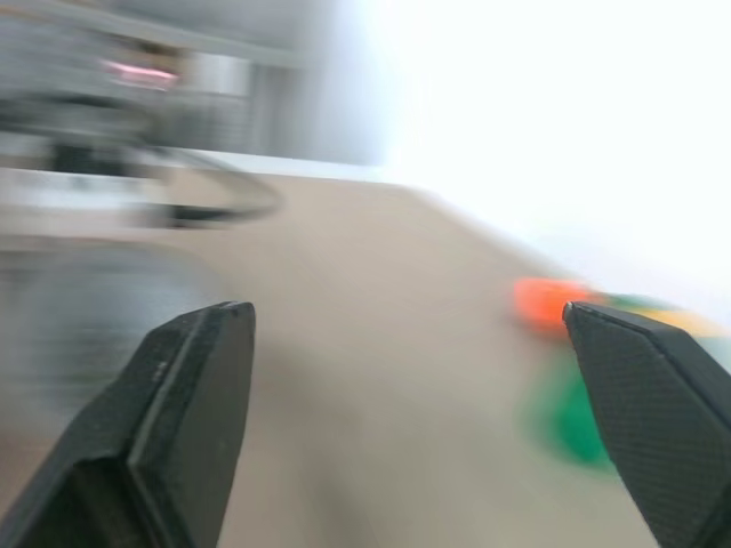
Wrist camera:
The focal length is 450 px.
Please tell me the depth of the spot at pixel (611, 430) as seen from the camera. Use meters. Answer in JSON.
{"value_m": 0.083}
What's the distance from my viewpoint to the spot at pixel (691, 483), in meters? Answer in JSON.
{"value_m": 0.063}
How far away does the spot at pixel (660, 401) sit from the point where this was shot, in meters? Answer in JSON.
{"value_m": 0.069}
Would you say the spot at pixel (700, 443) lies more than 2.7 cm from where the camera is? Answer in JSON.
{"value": true}
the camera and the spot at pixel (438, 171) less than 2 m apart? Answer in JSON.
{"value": true}
